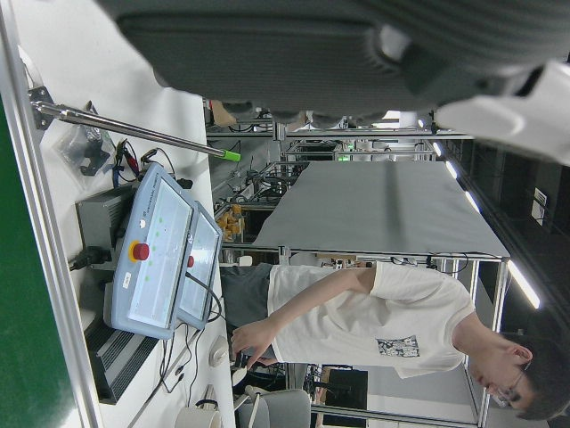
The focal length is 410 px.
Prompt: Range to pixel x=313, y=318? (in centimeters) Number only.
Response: 127.1

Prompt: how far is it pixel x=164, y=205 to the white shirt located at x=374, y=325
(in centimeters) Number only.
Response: 74.0

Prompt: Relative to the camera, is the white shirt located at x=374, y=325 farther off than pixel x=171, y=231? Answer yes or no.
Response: yes

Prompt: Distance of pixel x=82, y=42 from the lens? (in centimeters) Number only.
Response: 67.7

